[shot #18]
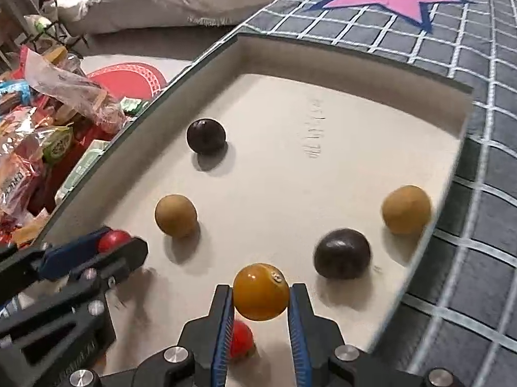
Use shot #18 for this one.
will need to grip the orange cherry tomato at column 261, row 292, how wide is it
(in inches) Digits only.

0.8

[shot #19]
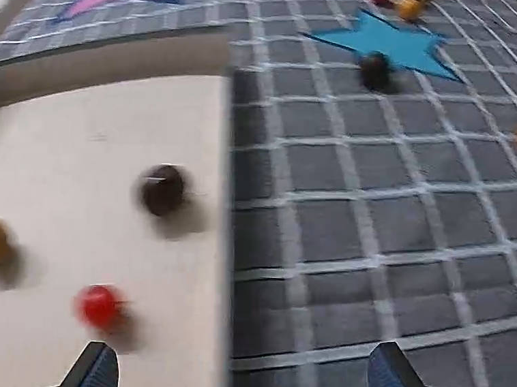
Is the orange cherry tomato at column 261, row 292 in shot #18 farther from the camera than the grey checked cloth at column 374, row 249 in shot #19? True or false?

False

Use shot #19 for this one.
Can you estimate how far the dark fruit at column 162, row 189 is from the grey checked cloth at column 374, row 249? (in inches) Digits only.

4.2

